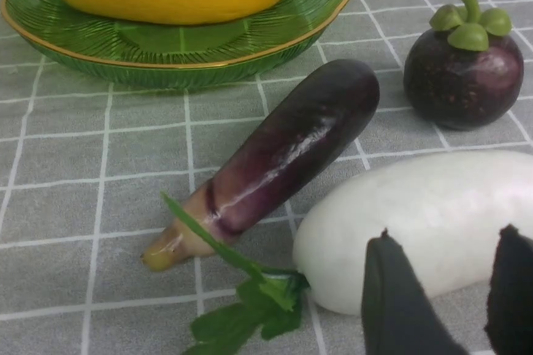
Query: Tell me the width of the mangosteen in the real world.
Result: 62 mm
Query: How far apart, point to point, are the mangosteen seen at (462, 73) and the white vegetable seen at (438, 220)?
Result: 116 mm
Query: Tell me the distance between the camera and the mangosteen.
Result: 297 mm
